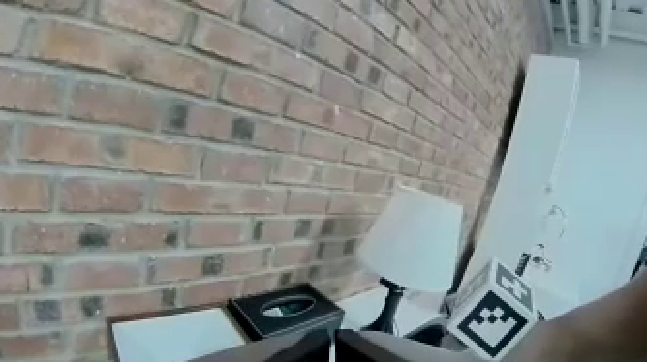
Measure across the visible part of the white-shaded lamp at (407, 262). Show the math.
True size ≈ 20.0 cm
Endpoints: (358, 253), (454, 271)
Size in the image = √((454 - 358)² + (271 - 253)²) = 98 px
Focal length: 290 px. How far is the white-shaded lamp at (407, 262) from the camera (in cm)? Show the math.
Distance from the camera = focal length · true size / size in the image = 290 · 20.0 / 98 = 59.2 cm
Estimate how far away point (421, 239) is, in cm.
55.0
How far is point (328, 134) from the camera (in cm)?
58.2
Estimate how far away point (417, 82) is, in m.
0.750
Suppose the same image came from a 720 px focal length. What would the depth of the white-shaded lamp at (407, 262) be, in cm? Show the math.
Distance from the camera = focal length · true size / size in the image = 720 · 20.0 / 98 = 146.9 cm
